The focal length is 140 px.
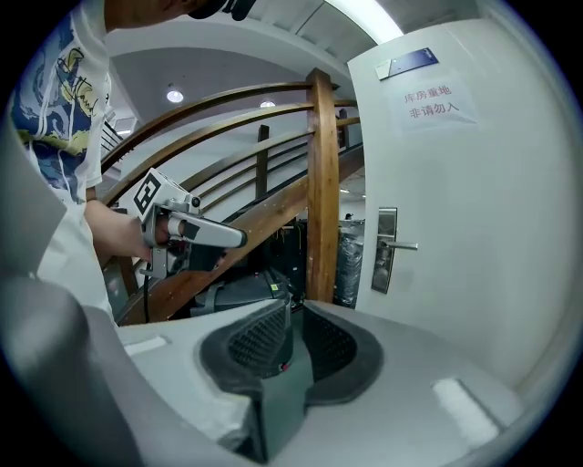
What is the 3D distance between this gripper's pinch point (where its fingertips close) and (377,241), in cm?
49.3

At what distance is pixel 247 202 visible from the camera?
189.0cm

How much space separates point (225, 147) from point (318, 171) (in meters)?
1.70

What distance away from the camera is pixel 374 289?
480 mm

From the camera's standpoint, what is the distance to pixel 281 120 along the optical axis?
6.694 feet

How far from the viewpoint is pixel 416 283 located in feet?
1.16

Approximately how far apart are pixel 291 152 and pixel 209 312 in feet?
8.33

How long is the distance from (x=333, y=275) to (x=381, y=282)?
41.8 cm

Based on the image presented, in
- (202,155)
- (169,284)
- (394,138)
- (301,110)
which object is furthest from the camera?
(202,155)

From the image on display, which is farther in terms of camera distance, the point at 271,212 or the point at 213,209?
the point at 213,209

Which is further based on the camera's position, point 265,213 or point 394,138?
point 265,213

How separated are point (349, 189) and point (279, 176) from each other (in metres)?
1.45

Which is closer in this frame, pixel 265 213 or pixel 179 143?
pixel 179 143

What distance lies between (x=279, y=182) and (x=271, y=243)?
1.32 meters

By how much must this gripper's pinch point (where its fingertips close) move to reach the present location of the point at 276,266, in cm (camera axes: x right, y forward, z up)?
(-14.4, 114.4, -27.1)

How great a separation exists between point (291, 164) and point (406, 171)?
2.18 m

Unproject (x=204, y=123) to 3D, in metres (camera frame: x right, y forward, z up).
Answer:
(-1.277, 1.478, 1.569)

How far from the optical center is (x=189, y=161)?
1481 millimetres

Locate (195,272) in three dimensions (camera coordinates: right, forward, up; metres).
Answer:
(-0.473, 0.573, -0.196)

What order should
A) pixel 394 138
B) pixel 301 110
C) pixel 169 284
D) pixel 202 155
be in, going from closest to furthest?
pixel 394 138
pixel 169 284
pixel 301 110
pixel 202 155

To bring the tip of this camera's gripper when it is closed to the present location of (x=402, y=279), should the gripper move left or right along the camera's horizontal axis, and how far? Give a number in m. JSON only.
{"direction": "right", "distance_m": 0.394}

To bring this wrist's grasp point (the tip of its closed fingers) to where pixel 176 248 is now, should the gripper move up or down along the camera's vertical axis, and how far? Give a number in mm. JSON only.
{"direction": "up", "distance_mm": 27}

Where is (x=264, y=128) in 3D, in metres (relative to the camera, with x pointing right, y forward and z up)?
(-0.453, 1.887, 1.674)

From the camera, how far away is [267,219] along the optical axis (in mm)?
762

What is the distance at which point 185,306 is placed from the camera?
55.2cm

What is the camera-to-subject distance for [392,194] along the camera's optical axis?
16.60 inches

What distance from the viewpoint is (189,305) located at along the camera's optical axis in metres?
0.56
